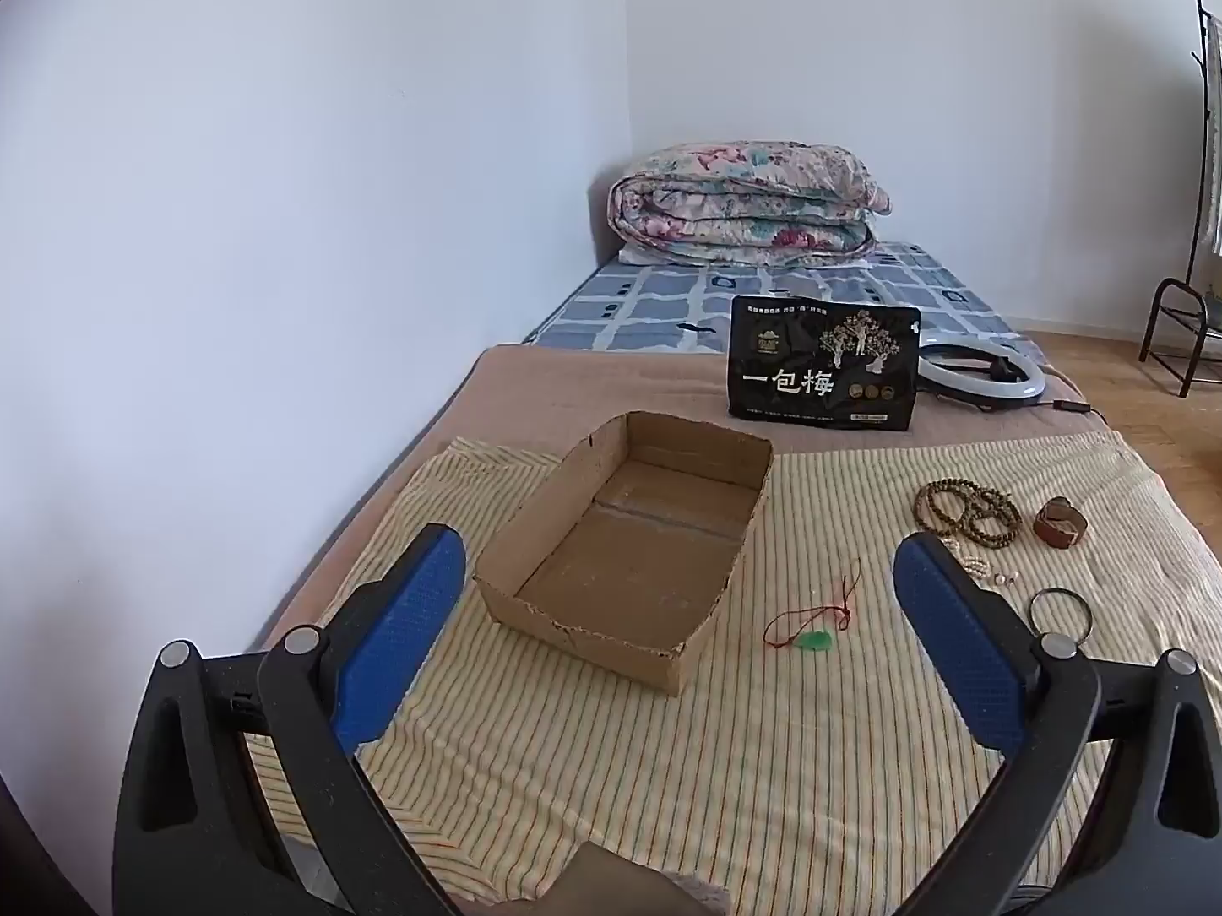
- the black snack bag span across: 15.3 cm
- depth reading for the empty cardboard box: 46.7 cm
- less depth (the brown-strap watch vs the black snack bag): the brown-strap watch
